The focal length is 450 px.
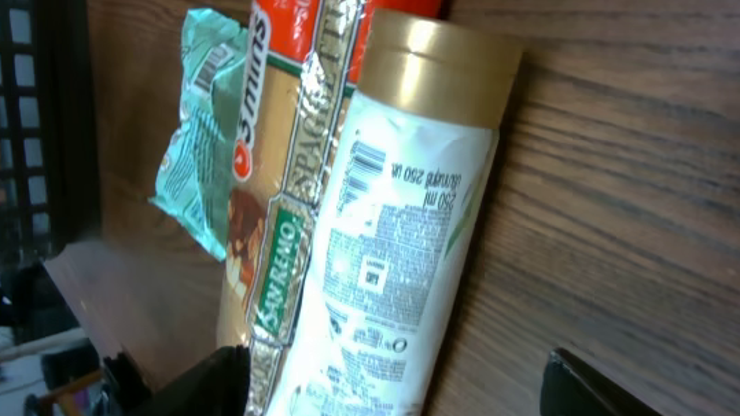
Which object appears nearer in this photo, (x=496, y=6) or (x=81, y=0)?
(x=496, y=6)

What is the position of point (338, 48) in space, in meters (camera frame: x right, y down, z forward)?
(-0.011, -0.057, 0.160)

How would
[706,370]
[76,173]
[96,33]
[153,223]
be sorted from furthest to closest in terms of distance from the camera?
[76,173], [96,33], [153,223], [706,370]

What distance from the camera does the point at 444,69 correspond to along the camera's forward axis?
125 millimetres

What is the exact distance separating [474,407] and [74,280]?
0.60 metres

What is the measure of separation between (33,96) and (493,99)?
45.1cm

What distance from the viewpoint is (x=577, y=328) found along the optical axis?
0.15m

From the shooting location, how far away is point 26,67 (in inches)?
16.10

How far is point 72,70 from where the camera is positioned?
438mm

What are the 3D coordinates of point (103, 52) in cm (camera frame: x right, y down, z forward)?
(-24.6, -14.4, 42.3)

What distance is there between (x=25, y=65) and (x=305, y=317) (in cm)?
39.6

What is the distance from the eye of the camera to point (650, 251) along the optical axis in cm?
12.9

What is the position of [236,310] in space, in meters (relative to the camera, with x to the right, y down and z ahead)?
(-0.067, 0.053, 0.230)

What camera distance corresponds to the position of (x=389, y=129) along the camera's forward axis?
134 mm

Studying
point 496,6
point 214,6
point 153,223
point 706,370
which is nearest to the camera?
point 706,370

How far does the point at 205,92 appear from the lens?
23.8 centimetres

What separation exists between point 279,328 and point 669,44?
0.18 meters

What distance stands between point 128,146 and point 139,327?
0.585 ft

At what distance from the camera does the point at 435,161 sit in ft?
0.44

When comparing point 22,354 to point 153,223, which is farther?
point 22,354

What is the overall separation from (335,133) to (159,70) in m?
0.24

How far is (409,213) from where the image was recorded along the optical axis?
14.1cm

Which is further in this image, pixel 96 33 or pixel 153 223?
pixel 96 33
